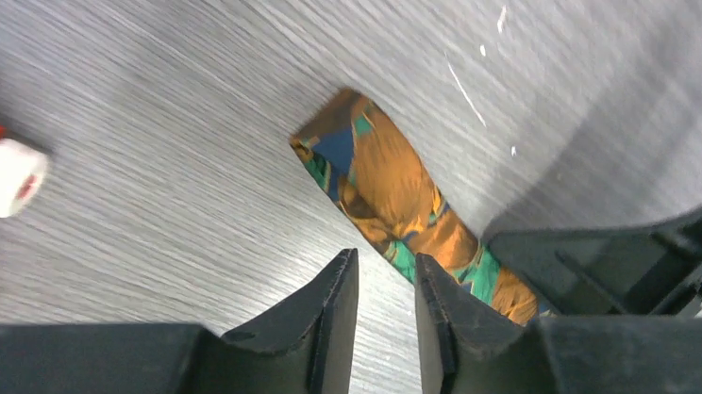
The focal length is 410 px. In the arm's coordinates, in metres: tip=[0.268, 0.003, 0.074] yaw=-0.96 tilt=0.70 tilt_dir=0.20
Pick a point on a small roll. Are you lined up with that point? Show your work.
Small roll: pixel (20, 165)
Going straight down, the gripper lands at: (351, 222)
Error right in the image ≈ -0.122 m
Error up in the image ≈ 0.034 m
Image right, in the arm's axes = (cos(yaw), sin(yaw)) = (cos(-0.96), sin(-0.96)) = (0.574, -0.819)
Image up, in the arm's axes = (-sin(yaw), cos(yaw)) = (0.819, 0.574)
Move = error right * image right + error up * image up = -0.122 * (0.574, -0.819) + 0.034 * (0.819, 0.574) = (-0.042, 0.119) m
Goal = tip + move = (0.268, 0.003) + (-0.042, 0.119) = (0.226, 0.122) m
Distance to move = sqrt((-0.042)^2 + 0.119^2) = 0.126 m
Lined up (within 0.02 m)? 0.126 >= 0.02, so no
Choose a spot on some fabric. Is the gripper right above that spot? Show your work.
Fabric: pixel (359, 158)
Going straight down, the gripper lands at: (351, 222)
Error right in the image ≈ -0.003 m
Error up in the image ≈ 0.034 m
Image right, in the arm's axes = (cos(yaw), sin(yaw)) = (cos(-0.96), sin(-0.96)) = (0.574, -0.819)
Image up, in the arm's axes = (-sin(yaw), cos(yaw)) = (0.819, 0.574)
Move = error right * image right + error up * image up = -0.003 * (0.574, -0.819) + 0.034 * (0.819, 0.574) = (0.026, 0.022) m
Goal = tip + move = (0.268, 0.003) + (0.026, 0.022) = (0.294, 0.025) m
Distance to move = sqrt(0.026^2 + 0.022^2) = 0.034 m
Lined up (within 0.02 m)? 0.034 >= 0.02, so no
